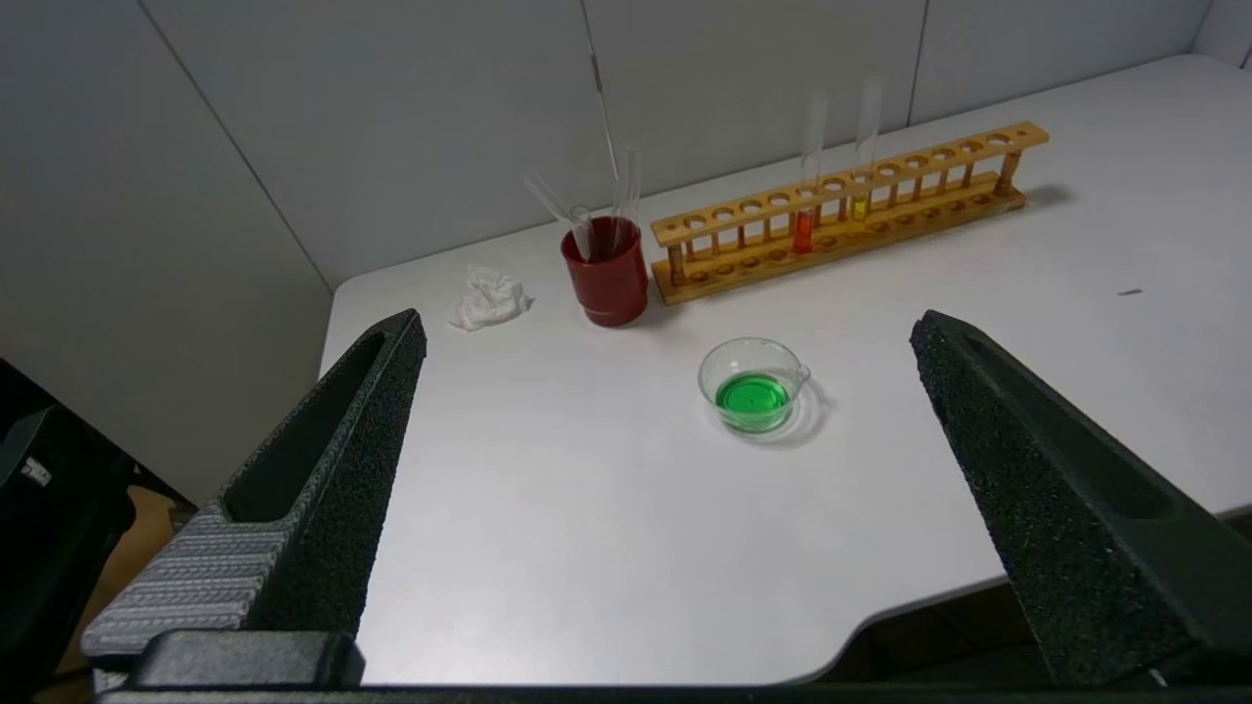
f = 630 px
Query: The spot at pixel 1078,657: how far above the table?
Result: Roughly 361 mm
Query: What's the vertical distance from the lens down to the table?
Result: Roughly 454 mm
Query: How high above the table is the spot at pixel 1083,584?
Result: Roughly 369 mm
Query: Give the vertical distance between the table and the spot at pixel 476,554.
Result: Roughly 0 mm
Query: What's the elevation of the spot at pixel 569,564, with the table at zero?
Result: Roughly 0 mm
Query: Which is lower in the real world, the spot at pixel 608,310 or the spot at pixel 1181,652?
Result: The spot at pixel 608,310
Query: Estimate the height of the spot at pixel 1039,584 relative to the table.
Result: Roughly 360 mm
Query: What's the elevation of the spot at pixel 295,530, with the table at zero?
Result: Roughly 393 mm
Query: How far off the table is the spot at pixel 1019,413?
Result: Roughly 372 mm
